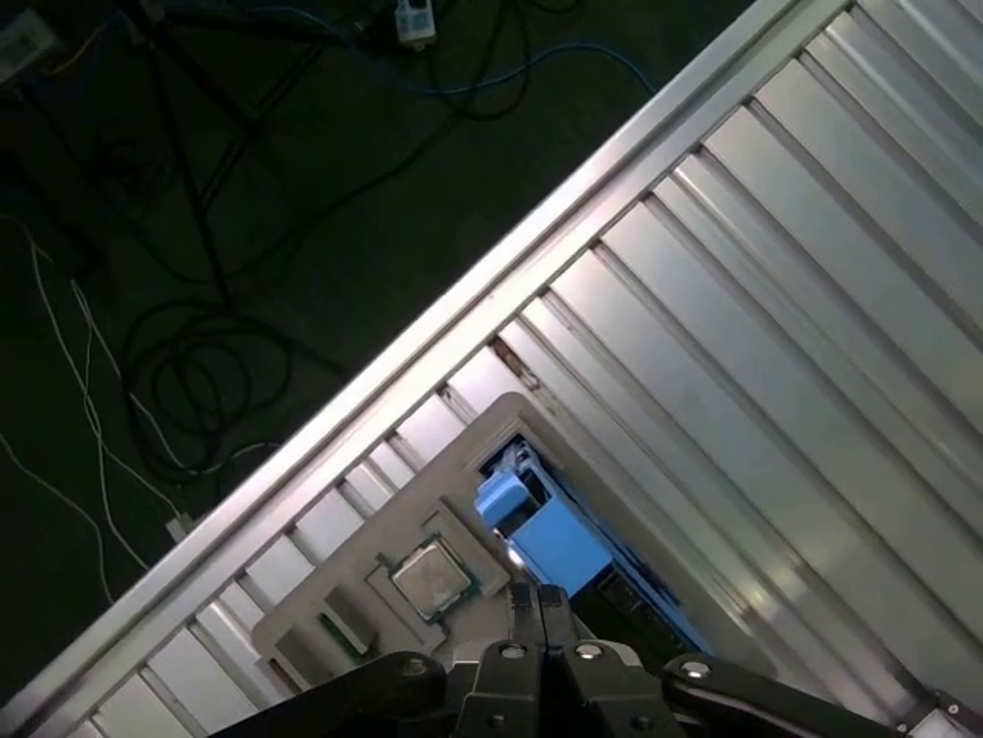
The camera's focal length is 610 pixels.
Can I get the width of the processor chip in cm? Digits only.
3.3
